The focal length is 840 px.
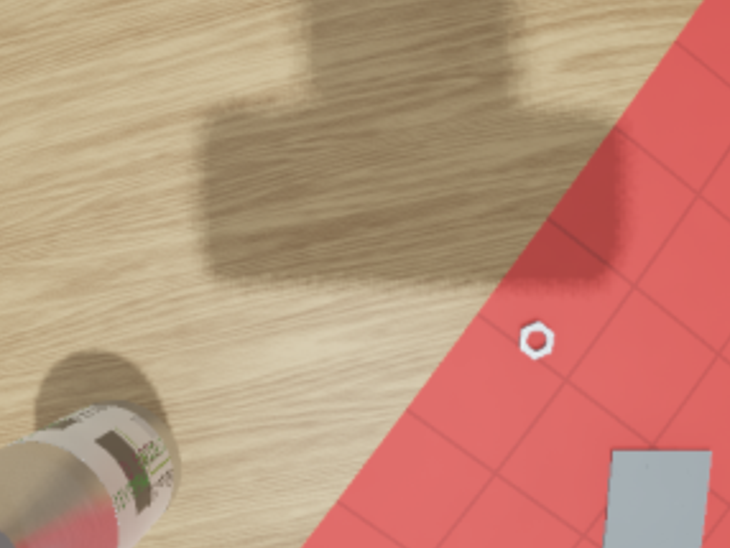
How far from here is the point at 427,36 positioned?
336 millimetres

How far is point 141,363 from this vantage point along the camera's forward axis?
34.0cm

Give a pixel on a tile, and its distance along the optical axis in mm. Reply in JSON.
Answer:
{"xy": [657, 500], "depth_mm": 331}

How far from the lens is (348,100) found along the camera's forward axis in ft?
1.105

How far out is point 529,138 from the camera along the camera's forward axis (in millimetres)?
335

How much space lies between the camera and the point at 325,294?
338 millimetres

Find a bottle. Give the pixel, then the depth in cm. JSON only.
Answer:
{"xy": [47, 518], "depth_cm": 22.3}

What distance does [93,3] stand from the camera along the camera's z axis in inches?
13.37

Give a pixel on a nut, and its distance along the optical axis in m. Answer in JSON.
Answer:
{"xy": [547, 340], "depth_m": 0.329}
